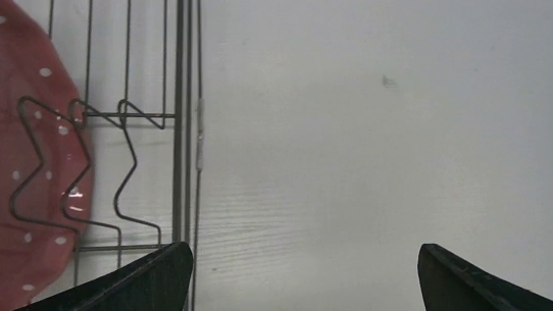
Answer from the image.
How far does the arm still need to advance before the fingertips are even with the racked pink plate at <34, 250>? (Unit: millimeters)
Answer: 68mm
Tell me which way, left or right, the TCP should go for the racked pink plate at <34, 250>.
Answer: Left
